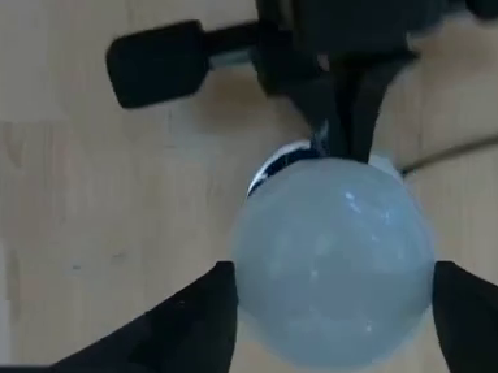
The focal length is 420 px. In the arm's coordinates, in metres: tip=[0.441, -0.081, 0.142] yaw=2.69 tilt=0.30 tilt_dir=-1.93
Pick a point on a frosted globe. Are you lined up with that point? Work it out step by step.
Frosted globe: pixel (328, 277)
Going straight down, the gripper lands at: (332, 276)
Offset right in the picture: about -0.002 m
Offset up in the picture: about 0.001 m
Picture right, in the arm's axes = (cos(yaw), sin(yaw)) = (cos(2.69), sin(2.69)) = (-0.900, 0.436)
Picture up, in the arm's axes = (-sin(yaw), cos(yaw)) = (-0.436, -0.900)
Move = offset right * picture right + offset up * picture up = -0.002 * (-0.900, 0.436) + 0.001 * (-0.436, -0.900) = (0.001, -0.002) m
New position = tip + move = (0.441, -0.081) + (0.001, -0.002) = (0.442, -0.083) m
Distance to move = sqrt(0.001^2 + (-0.002)^2) = 0.002 m
Lined up (within 0.02 m)? 0.002 < 0.02, so yes
